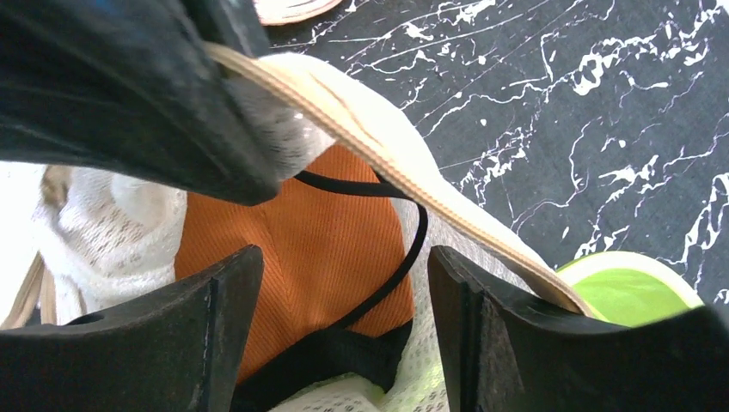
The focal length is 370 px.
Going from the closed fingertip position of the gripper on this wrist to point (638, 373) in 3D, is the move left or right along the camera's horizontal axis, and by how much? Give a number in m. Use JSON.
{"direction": "right", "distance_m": 0.041}

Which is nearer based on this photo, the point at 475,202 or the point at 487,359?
the point at 487,359

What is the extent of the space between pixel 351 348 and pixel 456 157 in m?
0.147

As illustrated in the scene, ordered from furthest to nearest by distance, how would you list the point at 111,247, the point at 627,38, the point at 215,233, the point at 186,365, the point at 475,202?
the point at 627,38
the point at 475,202
the point at 215,233
the point at 111,247
the point at 186,365

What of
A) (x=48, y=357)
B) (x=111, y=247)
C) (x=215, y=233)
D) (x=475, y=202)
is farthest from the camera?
(x=475, y=202)

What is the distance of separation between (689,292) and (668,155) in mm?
165

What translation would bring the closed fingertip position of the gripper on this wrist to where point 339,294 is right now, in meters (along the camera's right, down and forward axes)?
(-0.005, 0.028, 0.050)

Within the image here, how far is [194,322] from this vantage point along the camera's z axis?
0.085m

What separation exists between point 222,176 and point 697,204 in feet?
1.274

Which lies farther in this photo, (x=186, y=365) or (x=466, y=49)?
(x=466, y=49)

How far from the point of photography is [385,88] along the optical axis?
256mm

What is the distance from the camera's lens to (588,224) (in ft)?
0.921

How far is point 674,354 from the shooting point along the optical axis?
0.128ft

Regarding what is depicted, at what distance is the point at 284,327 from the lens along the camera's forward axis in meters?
0.196

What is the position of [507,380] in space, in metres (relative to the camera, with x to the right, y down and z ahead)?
(0.028, 0.034, 0.073)

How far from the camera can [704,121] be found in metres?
0.323

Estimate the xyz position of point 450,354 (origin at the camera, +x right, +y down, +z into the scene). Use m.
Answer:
(0.026, 0.045, 0.114)

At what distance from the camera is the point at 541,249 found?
0.268 meters

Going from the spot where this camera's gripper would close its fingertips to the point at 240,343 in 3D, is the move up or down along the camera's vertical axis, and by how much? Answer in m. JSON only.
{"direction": "down", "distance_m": 0.026}

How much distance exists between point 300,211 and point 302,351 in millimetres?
73

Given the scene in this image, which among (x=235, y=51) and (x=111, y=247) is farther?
(x=111, y=247)

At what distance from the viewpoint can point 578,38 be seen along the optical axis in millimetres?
302

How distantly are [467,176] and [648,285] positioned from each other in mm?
121

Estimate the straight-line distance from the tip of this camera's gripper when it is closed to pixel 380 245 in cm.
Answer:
5.2

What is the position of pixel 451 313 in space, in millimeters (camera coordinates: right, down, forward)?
(26, 31, 112)

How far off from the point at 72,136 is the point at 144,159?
0.010m

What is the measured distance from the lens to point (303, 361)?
19.2 cm
